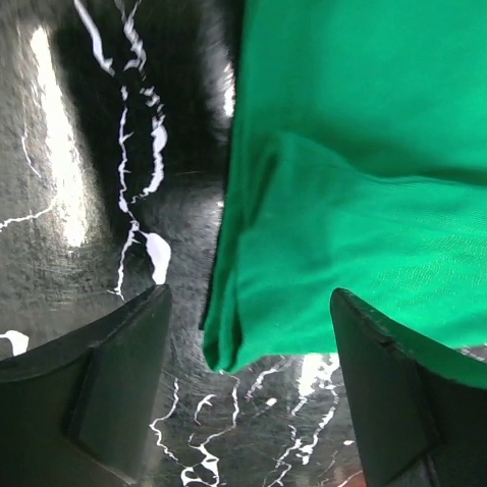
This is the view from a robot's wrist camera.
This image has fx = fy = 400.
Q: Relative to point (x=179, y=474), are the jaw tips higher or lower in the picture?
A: higher
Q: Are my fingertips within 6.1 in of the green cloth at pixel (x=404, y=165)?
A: yes
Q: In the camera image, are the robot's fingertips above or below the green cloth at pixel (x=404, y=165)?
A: below
